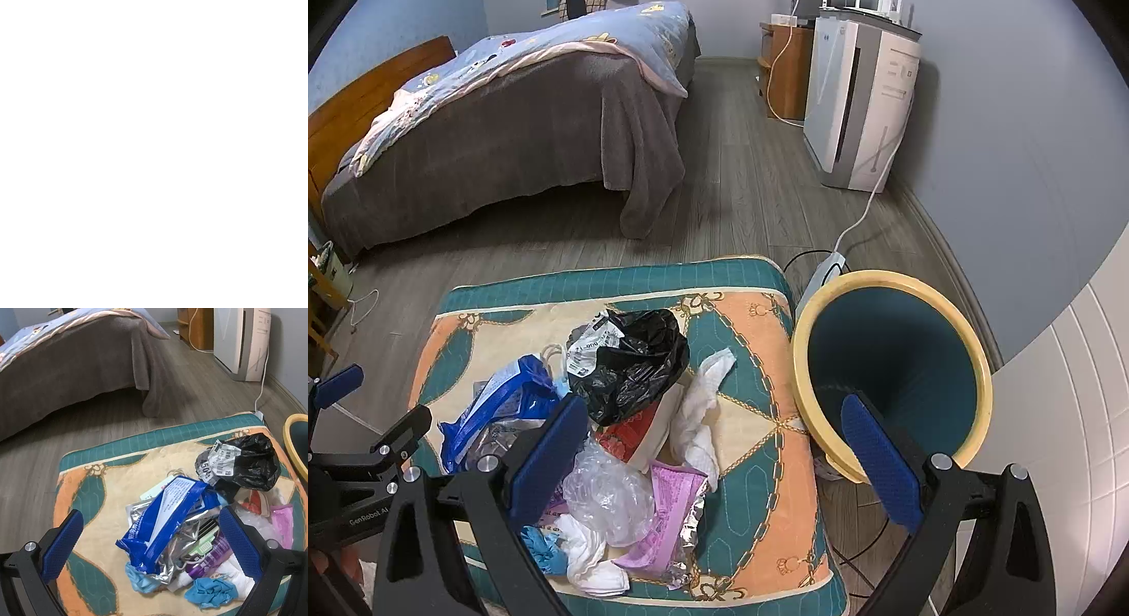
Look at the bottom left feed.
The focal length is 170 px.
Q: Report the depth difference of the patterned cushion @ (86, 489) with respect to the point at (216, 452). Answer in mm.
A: 47 millimetres
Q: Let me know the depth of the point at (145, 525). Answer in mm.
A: 228 millimetres
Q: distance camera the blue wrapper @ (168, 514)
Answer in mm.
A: 201 millimetres
